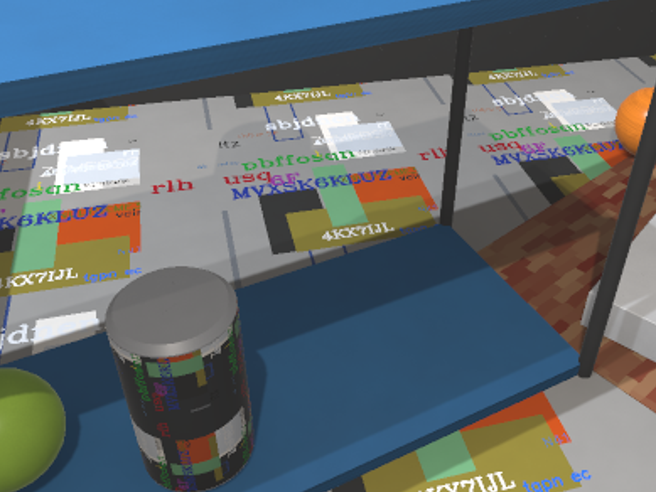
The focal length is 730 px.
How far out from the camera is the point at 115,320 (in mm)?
373

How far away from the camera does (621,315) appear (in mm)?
515

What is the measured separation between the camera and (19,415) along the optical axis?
0.411 m

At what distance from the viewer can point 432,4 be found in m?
0.281

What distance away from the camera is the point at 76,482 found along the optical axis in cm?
44.4

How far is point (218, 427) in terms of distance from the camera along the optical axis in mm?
404

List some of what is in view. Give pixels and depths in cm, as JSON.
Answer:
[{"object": "can", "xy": [182, 376], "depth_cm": 37.0}]

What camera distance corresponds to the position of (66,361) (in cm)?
51.8
